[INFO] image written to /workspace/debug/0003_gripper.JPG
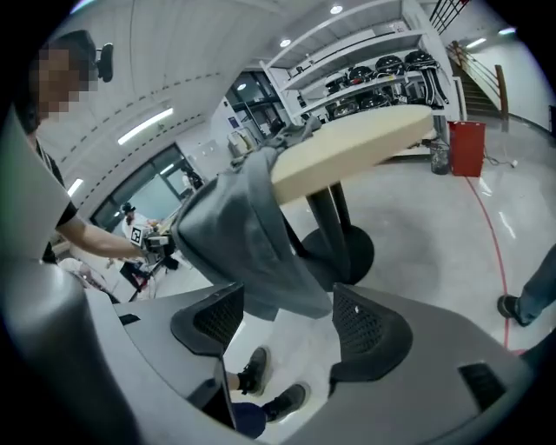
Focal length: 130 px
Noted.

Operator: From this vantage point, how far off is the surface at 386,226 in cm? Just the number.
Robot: 74
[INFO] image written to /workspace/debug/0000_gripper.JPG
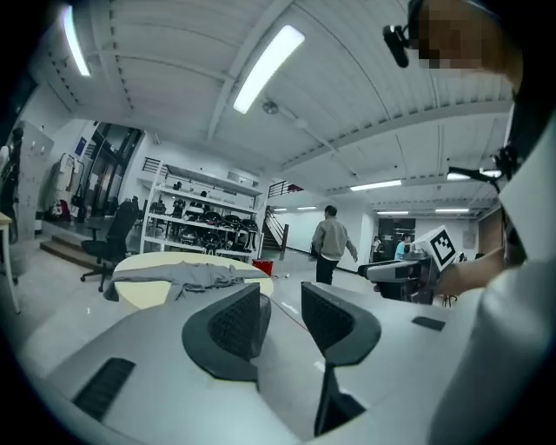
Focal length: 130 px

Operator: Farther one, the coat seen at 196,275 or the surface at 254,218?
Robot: surface at 254,218
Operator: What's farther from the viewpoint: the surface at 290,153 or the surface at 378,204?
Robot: surface at 378,204
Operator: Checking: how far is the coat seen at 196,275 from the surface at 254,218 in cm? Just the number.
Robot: 226
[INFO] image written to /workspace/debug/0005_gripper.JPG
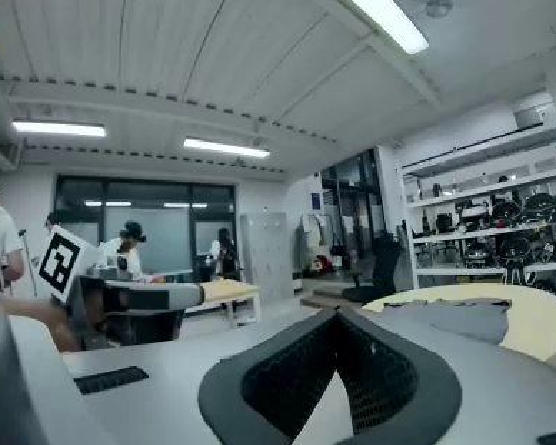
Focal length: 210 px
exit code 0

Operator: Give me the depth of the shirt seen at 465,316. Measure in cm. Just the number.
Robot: 63
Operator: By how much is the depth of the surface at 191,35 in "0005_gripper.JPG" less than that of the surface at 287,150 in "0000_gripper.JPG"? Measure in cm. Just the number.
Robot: 119
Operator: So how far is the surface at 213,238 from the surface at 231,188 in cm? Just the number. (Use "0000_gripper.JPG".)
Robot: 112
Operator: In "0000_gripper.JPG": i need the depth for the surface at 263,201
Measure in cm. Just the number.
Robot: 268
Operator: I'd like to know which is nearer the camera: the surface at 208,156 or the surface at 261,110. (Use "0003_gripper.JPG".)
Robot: surface at 208,156
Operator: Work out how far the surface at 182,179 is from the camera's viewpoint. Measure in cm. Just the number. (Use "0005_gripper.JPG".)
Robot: 435
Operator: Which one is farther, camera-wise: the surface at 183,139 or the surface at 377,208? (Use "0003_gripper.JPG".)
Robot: surface at 183,139
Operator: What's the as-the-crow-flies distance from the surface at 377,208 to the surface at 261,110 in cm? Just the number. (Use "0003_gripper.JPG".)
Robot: 657
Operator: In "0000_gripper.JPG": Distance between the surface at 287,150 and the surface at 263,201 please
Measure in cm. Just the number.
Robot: 123
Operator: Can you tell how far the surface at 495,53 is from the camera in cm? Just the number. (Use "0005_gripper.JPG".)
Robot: 111
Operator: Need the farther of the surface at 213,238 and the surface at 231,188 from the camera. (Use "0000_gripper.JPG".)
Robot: surface at 231,188
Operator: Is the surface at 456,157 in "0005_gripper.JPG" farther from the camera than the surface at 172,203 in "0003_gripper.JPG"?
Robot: No
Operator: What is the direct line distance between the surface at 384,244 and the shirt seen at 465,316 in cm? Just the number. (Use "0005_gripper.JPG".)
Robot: 189
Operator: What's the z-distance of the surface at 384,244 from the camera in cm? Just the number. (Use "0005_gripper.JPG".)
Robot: 243
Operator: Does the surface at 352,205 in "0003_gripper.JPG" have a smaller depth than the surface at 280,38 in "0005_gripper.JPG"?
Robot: Yes
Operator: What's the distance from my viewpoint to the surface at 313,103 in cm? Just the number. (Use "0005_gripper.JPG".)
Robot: 249
